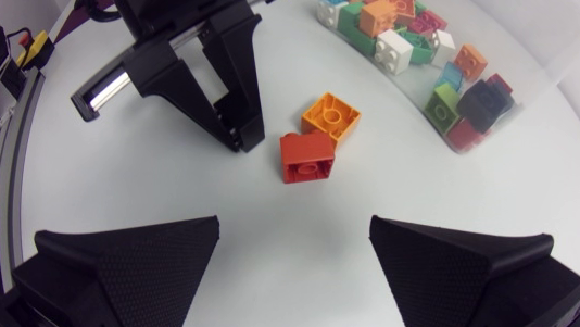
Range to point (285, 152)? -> 5.8 inches
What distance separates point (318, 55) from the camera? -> 9.1 inches
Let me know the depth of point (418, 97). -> 7.6 inches
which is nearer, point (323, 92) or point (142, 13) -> point (142, 13)
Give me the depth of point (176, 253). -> 2.7 inches
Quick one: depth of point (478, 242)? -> 1.8 inches
